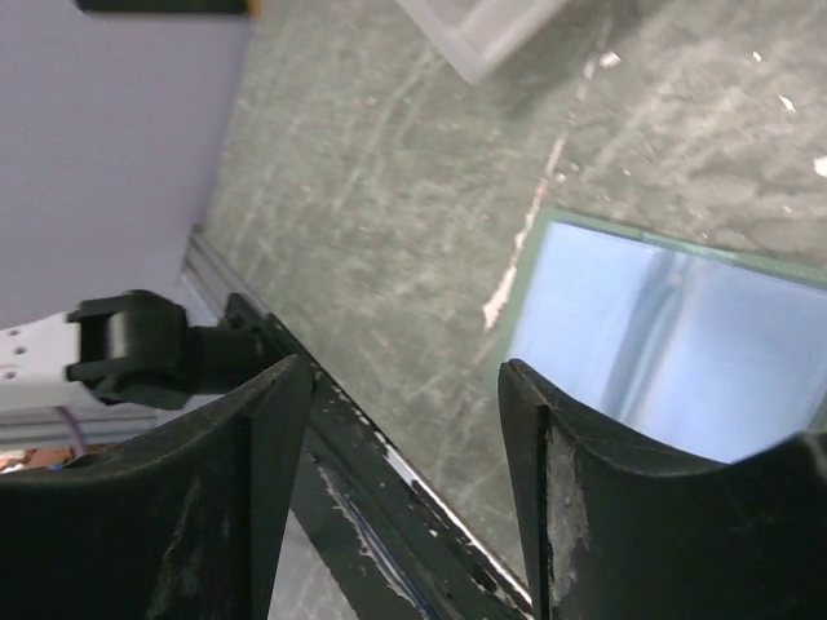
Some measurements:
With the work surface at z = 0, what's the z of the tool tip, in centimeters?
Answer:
~12.2 cm
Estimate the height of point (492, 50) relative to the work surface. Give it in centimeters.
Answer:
~3.3 cm
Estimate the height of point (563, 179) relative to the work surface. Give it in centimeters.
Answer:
~0.0 cm
